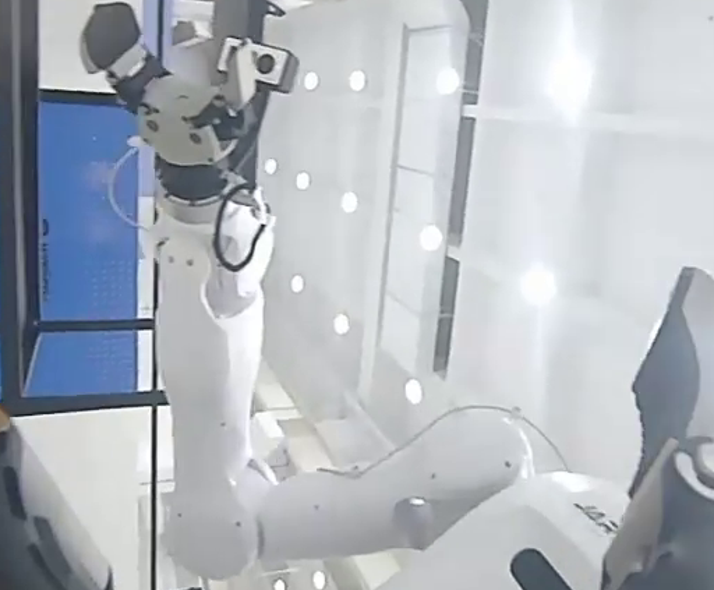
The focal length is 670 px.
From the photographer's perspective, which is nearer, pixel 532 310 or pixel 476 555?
pixel 476 555

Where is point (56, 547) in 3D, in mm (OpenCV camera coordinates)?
(-34, 29, 76)

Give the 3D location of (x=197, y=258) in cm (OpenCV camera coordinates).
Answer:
(-13.6, -3.1, 56.8)

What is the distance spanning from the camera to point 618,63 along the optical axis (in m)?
4.941

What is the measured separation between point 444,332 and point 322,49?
325.4 cm

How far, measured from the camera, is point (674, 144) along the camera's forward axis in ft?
15.333

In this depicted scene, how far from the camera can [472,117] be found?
590.8 cm

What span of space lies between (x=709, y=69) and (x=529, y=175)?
153.9 cm

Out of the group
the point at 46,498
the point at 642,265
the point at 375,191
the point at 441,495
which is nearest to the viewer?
the point at 46,498

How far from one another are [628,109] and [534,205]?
1.040m

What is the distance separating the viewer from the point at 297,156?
291.88 inches

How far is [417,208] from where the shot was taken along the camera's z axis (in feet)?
21.069

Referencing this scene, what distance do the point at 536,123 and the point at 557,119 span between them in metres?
0.186

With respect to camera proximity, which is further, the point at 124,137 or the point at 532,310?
the point at 532,310

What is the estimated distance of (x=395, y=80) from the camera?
20.927 feet

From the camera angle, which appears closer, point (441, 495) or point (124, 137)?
point (441, 495)

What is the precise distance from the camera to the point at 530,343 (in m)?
5.562

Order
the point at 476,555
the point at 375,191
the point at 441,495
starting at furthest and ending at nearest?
the point at 375,191 → the point at 441,495 → the point at 476,555

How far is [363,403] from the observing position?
6849 mm

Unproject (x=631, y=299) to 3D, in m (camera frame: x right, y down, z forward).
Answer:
(2.051, 0.031, 5.005)

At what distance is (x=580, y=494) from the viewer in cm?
47.6

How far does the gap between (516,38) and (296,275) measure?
11.294 ft
